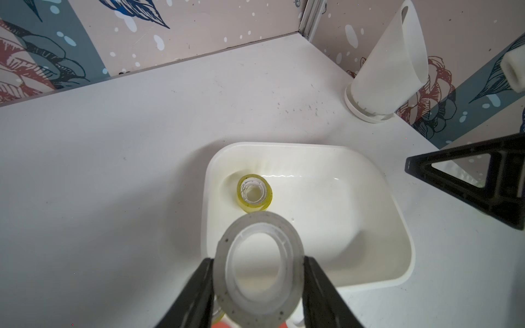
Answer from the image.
The straight-line distance between the gripper tips and the yellow tape roll seen at column 254, row 189 is 15.8 cm.
